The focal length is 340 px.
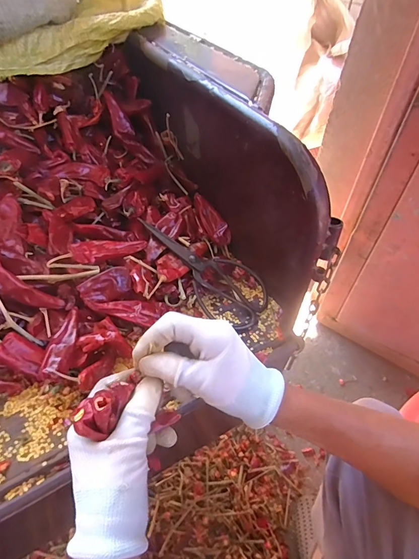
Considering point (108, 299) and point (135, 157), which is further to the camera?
point (135, 157)

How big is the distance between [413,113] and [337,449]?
515 mm

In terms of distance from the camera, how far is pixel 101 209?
46.8cm

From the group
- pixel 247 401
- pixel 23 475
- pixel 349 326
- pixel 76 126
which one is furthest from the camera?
pixel 349 326

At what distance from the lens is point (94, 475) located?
0.26 metres

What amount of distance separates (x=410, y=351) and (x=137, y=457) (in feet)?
2.60

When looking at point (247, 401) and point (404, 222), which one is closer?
point (247, 401)

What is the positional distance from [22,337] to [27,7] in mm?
366

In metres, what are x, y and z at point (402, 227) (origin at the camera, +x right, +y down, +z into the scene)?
(0.370, -0.100, 0.661)

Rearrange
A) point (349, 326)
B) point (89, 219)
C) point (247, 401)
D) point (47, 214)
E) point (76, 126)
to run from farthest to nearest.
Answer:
point (349, 326), point (76, 126), point (89, 219), point (47, 214), point (247, 401)

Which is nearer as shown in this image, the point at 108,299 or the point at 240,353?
the point at 240,353

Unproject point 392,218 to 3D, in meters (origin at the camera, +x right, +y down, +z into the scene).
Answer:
(0.352, -0.118, 0.665)

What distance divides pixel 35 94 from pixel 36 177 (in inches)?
4.34

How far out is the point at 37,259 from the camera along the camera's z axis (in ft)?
1.33

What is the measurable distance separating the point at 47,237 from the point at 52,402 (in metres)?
0.19

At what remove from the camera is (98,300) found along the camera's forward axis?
410 mm

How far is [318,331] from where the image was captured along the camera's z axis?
967 mm

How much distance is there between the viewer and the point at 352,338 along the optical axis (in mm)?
924

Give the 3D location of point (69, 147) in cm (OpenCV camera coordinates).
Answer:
(-20.0, -18.9, 49.4)

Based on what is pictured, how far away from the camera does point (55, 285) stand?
16.22 inches

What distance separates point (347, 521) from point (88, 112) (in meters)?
0.66

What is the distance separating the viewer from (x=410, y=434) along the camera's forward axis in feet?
1.08

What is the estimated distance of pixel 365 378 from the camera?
2.874 feet
